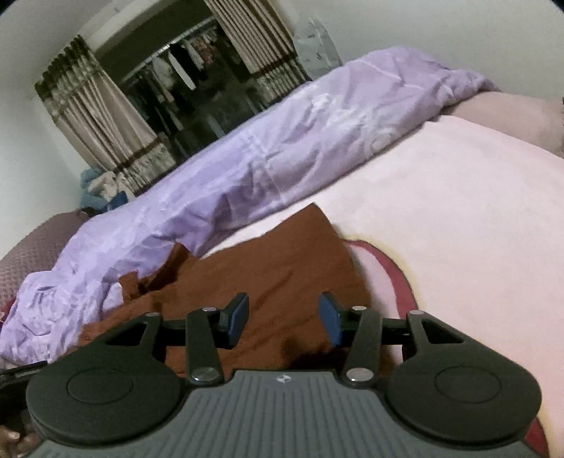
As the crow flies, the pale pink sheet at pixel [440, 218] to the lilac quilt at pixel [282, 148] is 34.6 cm.
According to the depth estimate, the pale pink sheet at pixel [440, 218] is 24.1 cm from the camera.
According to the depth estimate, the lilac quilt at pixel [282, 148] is 50.0 cm from the camera.
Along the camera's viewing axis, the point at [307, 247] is 27.6 cm out.
